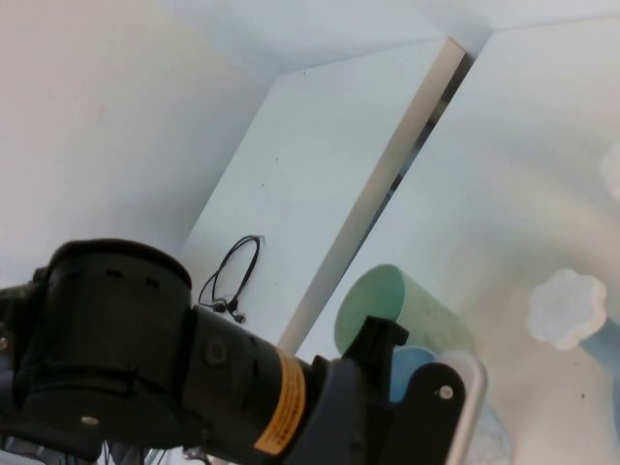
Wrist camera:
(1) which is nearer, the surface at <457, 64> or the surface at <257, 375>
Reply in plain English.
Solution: The surface at <257, 375> is closer to the camera.
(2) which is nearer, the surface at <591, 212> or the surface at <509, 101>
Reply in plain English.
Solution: The surface at <591, 212> is closer to the camera.
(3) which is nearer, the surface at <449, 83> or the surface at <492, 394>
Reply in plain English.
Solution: The surface at <492, 394> is closer to the camera.
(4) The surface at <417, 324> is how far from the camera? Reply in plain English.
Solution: Depth: 42.6 centimeters.
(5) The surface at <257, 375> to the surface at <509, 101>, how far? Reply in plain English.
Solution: 44.5 centimeters
